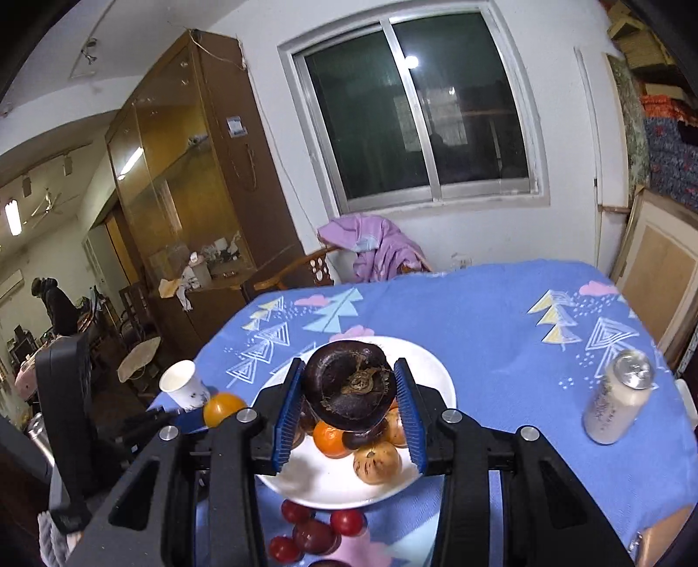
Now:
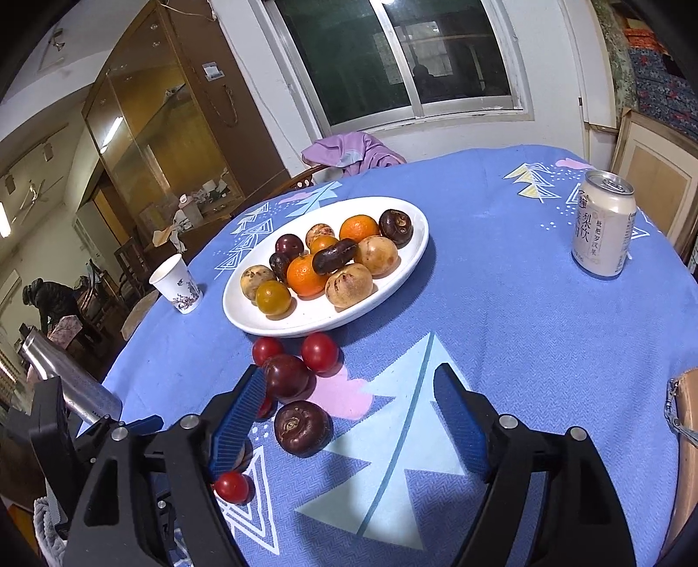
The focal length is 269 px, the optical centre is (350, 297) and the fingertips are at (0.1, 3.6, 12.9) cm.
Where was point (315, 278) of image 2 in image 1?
[342, 445]
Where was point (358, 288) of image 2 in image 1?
[387, 472]
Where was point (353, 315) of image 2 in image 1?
[380, 498]
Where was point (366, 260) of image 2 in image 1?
[394, 437]
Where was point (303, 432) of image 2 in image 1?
out of view
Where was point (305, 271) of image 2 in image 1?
[332, 437]
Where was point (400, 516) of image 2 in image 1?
out of view
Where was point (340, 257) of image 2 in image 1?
[371, 440]
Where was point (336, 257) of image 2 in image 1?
[367, 440]
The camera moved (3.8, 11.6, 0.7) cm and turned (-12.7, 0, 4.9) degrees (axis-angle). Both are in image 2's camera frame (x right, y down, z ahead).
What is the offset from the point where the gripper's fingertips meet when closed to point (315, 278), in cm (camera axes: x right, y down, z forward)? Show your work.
In image 1: (342, 445)
Lens distortion: too large to triangulate
Depth ≈ 27.1 cm
Right of the camera = (x − centre x) × depth / focal length = (315 − 350) × 27.1 / 269 = -3.5 cm
Down from the camera = (y − centre y) × depth / focal length = (278 − 297) × 27.1 / 269 = -1.9 cm
From the fingertips = (right, down, depth) − fingertips = (-3.5, -1.9, 27.1) − (0.1, 3.6, 12.9) = (-3.6, -5.5, 14.2) cm
Between the fingers? no
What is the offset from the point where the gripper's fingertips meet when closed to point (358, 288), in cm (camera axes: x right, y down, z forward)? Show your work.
In image 1: (387, 472)
Lens distortion: too large to triangulate
Depth ≈ 22.8 cm
Right of the camera = (x − centre x) × depth / focal length = (358 − 350) × 22.8 / 269 = 0.7 cm
Down from the camera = (y − centre y) × depth / focal length = (288 − 297) × 22.8 / 269 = -0.8 cm
From the fingertips = (right, down, depth) − fingertips = (0.7, -0.8, 22.8) − (0.1, 3.6, 12.9) = (0.6, -4.4, 9.9) cm
Between the fingers? no
